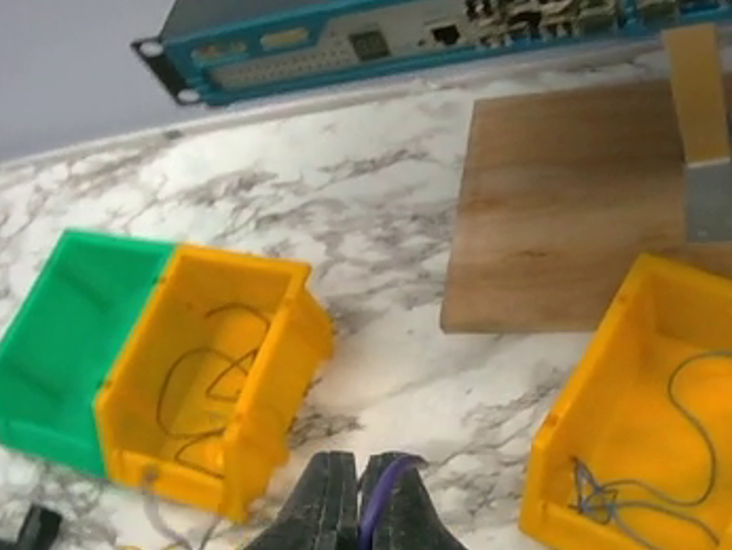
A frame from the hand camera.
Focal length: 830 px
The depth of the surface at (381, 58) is 38.0 centimetres.
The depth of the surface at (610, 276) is 58.0 centimetres.
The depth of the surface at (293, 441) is 60.9 centimetres.
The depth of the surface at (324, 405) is 61.7 centimetres.
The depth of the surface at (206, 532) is 59.2 centimetres.
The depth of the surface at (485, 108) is 71.3 centimetres.
